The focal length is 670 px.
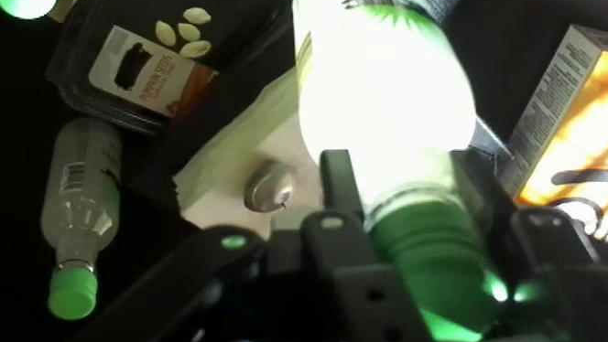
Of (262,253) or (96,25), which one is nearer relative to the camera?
(262,253)

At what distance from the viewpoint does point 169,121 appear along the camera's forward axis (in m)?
0.519

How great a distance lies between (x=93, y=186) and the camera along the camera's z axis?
0.447 metres

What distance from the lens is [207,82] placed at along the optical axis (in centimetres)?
50.4

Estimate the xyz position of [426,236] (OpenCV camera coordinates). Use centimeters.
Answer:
(2.4, 1.3, 13.4)

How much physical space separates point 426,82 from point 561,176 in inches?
17.20

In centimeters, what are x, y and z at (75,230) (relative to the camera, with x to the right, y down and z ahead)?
(-14.5, 3.8, 42.6)

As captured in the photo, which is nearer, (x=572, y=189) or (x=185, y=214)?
(x=185, y=214)

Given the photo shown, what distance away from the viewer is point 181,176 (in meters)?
0.502

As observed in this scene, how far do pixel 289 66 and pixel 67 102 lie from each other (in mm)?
168

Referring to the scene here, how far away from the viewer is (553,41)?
1.789ft

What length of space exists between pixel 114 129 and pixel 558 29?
362 millimetres

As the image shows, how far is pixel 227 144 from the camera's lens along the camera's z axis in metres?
0.482

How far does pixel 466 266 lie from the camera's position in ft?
0.428

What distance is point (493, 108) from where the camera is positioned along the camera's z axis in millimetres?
576

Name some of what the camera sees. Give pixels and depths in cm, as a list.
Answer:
- pale green bottle [384,56]: 17.1 cm

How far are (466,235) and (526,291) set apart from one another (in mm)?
18
